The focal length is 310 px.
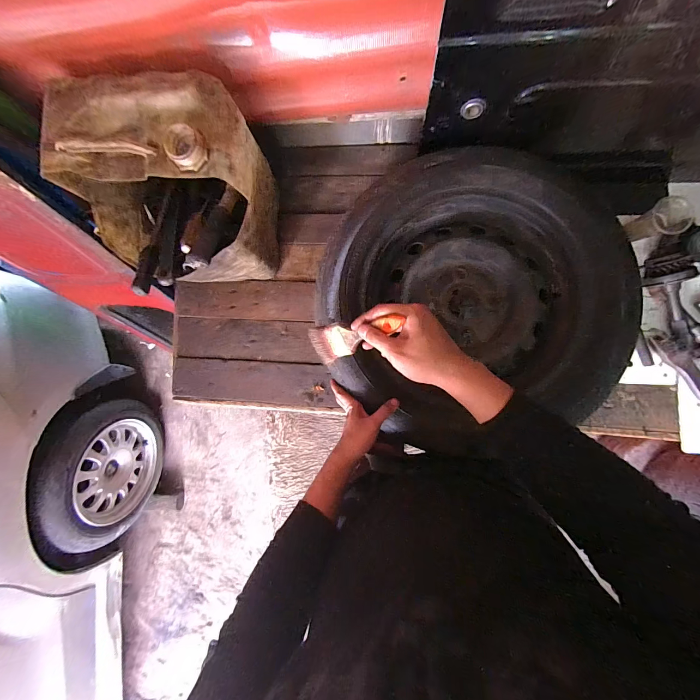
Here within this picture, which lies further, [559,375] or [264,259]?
[264,259]

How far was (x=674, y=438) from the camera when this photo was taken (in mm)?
629

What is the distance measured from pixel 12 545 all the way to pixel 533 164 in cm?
161.5

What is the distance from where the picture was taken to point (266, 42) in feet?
1.51

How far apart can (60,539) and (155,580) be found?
2.103 feet

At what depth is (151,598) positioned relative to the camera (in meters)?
1.47

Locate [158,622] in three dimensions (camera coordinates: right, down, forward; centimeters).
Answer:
(-90.9, 129.7, 146.5)

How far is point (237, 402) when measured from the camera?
0.72 meters

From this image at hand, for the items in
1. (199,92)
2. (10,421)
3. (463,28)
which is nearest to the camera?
(463,28)

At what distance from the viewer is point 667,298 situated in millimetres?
617

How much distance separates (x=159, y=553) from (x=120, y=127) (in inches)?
69.09

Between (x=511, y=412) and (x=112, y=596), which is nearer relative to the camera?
(x=511, y=412)

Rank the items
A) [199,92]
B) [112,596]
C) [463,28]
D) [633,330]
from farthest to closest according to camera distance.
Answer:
[112,596] > [633,330] > [199,92] > [463,28]

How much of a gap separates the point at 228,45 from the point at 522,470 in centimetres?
79.6

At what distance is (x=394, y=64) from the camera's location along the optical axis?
0.50 meters

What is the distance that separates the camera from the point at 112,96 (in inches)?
18.03

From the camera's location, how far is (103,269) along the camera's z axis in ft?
2.37

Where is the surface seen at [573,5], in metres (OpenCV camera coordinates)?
(0.246, -0.379, 0.339)

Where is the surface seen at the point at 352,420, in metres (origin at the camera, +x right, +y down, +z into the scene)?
(0.005, 0.111, 0.490)

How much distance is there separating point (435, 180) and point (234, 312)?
1.690ft

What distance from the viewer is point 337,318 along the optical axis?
536 millimetres

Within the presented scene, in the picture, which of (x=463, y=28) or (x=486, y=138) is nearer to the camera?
(x=463, y=28)

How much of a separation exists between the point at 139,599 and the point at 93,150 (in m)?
1.88
